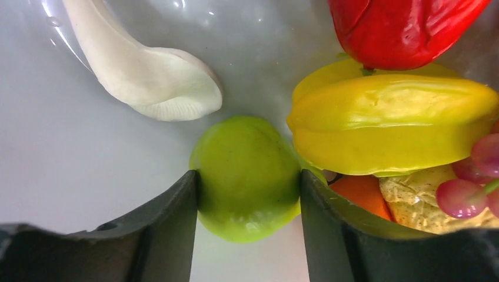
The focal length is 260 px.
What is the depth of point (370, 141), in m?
0.108
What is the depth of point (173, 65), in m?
0.122
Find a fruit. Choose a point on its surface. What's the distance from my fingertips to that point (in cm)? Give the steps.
Where the fingertips would meet: pixel (250, 173), depth ≈ 14.9 cm
Fruit: pixel (245, 161), depth ≈ 12.9 cm
Forward = object depth - fingertip depth = 12.9 - 14.9 = -2.0 cm
Right of the fingertips ≈ -0.2 cm
Down from the fingertips ≈ -0.8 cm
Distance = sqrt(forward^2 + right^2 + down^2) = sqrt((-2.0)^2 + (-0.2)^2 + (-0.8)^2) = 2.2 cm
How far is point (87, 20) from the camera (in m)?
0.107
